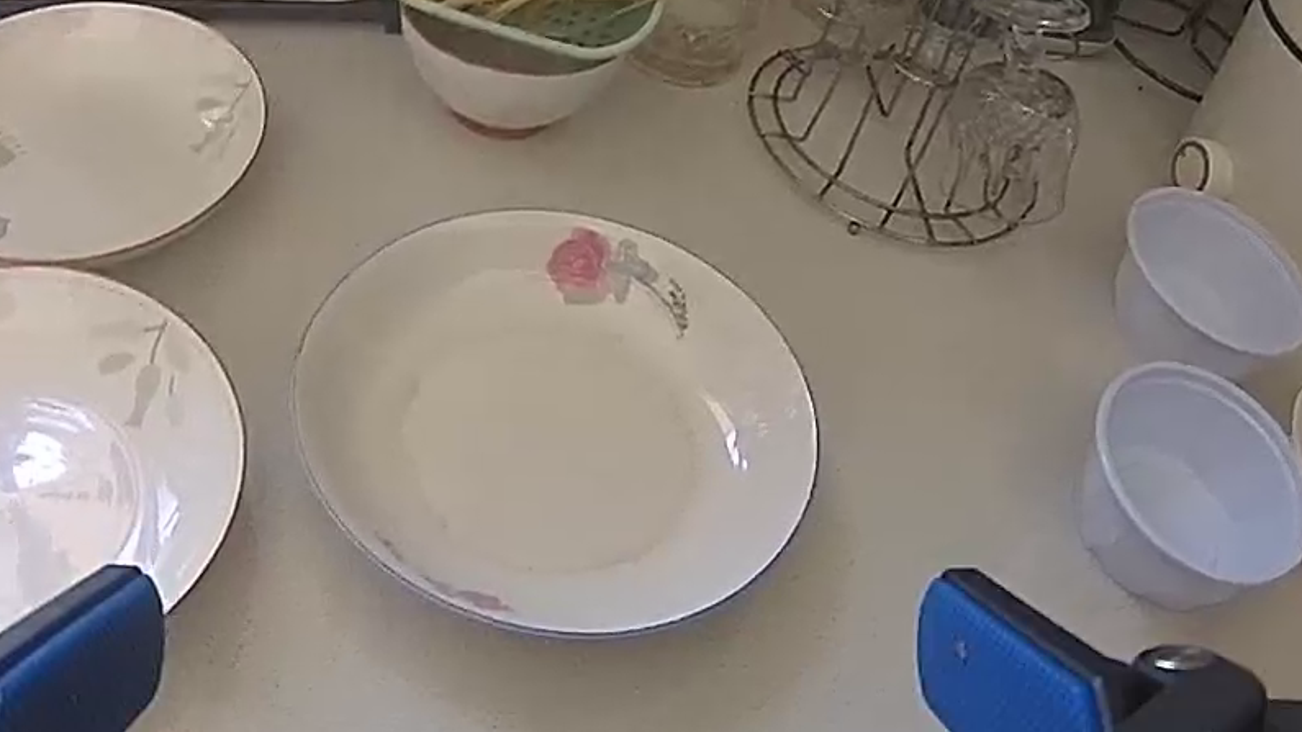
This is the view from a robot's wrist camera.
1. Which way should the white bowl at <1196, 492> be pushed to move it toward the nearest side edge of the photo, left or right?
right
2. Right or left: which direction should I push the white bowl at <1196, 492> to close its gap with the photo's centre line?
left
